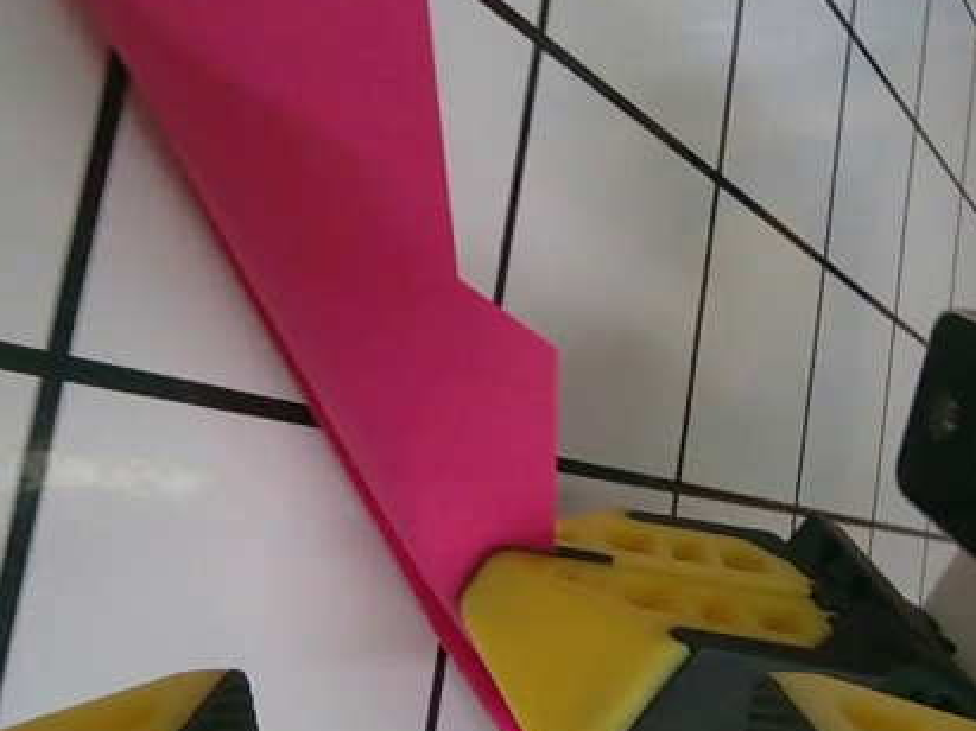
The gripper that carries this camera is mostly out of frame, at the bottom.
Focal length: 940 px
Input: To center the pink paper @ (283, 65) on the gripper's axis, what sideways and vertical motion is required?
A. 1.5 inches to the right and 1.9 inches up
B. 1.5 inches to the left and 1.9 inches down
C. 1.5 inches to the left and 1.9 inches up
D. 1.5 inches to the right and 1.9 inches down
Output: C
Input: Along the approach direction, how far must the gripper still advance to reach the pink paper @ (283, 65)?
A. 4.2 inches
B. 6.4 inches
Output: A
